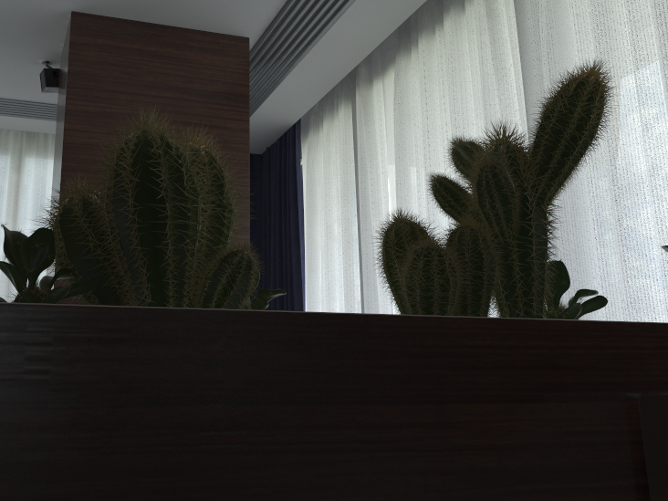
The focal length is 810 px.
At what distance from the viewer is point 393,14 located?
345cm

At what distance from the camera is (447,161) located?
132 inches

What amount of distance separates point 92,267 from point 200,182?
0.12 metres

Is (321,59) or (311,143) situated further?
(311,143)

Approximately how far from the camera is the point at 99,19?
3338 mm

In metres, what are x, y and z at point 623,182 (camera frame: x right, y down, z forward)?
(0.83, -0.20, 2.36)

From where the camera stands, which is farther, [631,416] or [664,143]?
[664,143]

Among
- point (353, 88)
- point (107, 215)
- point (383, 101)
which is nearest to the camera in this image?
point (107, 215)

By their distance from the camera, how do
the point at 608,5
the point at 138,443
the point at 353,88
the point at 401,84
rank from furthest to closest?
the point at 353,88, the point at 401,84, the point at 608,5, the point at 138,443

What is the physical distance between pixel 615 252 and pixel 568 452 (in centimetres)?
191

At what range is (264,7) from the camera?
11.0ft

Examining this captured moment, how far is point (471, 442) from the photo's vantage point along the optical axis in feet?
2.07

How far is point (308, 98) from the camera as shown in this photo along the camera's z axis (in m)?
4.36

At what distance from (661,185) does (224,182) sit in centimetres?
187

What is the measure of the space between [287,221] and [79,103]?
1762mm

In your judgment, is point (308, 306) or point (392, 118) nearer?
point (392, 118)

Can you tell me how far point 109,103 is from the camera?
10.8ft

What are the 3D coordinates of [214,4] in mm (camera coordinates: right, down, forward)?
(-498, -1032, 3292)

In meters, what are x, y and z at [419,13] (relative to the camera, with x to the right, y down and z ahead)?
(0.39, -1.07, 3.60)

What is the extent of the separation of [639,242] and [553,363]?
1.80 m

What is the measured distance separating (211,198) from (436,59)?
3042 millimetres

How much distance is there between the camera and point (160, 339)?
55 cm

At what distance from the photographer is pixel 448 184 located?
32.0 inches
